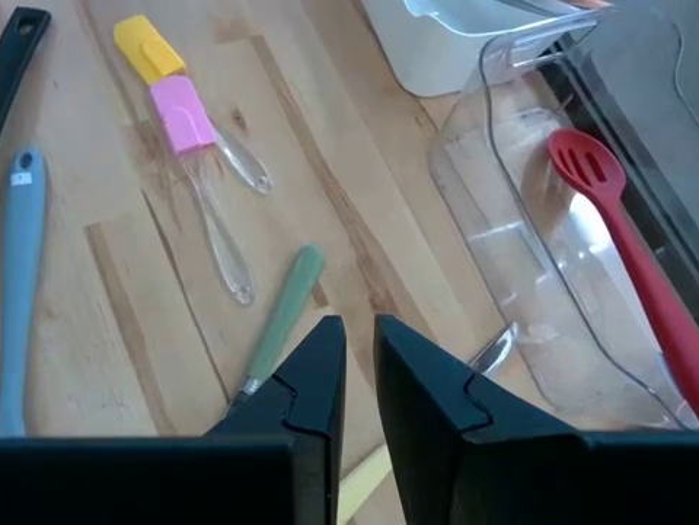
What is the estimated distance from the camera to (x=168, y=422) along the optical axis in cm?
27.9

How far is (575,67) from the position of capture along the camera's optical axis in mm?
422

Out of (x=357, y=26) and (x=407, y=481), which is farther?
(x=357, y=26)

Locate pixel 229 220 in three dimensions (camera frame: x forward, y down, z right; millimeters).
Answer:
(325, -29, -84)

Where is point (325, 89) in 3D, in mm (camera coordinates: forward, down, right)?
(375, -137, -20)

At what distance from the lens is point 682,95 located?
36.3 cm

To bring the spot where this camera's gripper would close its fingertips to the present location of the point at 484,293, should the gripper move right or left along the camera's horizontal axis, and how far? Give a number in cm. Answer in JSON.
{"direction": "right", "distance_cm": 9.5}

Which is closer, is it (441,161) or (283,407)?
(283,407)

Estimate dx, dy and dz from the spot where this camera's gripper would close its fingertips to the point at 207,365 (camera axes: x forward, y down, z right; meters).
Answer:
(0.184, 0.047, -0.093)

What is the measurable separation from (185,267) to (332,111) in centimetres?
16.7

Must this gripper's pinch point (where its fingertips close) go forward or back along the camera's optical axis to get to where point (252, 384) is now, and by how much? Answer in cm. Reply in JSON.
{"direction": "forward", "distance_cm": 18.6}

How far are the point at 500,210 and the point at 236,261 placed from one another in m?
0.210

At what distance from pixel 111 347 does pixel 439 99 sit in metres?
0.314

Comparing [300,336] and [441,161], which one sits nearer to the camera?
[300,336]

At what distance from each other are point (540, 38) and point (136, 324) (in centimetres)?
33.4

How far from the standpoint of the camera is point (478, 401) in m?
0.068

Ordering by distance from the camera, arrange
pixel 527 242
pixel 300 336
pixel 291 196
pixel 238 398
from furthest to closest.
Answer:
pixel 527 242 → pixel 291 196 → pixel 300 336 → pixel 238 398

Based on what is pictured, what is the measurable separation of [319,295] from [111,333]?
0.135 meters

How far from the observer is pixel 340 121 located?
0.370 m

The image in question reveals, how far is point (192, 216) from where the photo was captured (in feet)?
1.046

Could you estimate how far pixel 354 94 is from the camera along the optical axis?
38.1 cm

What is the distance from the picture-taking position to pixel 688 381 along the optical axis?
0.259m

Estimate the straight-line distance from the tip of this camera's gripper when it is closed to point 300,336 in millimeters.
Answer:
210

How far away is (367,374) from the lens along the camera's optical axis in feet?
1.044

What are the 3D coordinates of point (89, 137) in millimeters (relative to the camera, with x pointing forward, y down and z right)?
(316, -87, -181)

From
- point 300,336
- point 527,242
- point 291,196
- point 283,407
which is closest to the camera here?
point 283,407

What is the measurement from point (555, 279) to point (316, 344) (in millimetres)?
332
